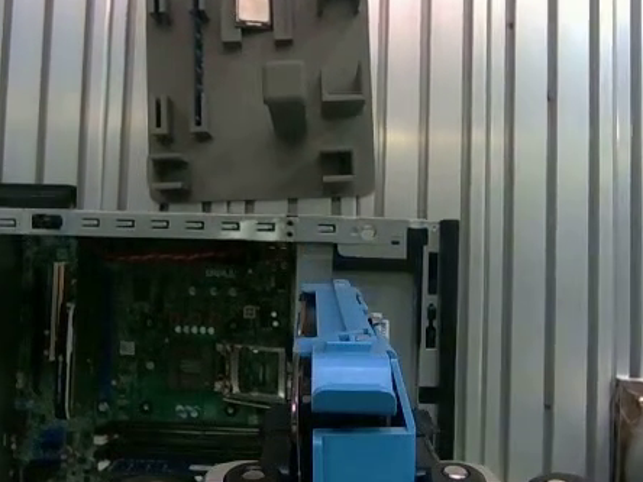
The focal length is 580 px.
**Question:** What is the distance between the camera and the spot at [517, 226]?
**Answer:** 53.7 cm

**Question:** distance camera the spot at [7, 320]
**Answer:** 48.9 cm

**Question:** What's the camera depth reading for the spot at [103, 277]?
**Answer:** 49.6 cm

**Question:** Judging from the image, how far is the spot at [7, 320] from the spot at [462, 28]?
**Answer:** 48.9 cm

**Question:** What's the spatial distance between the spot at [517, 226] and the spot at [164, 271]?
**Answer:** 32.5 cm

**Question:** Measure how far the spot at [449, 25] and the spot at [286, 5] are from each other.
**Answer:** 15.6 cm

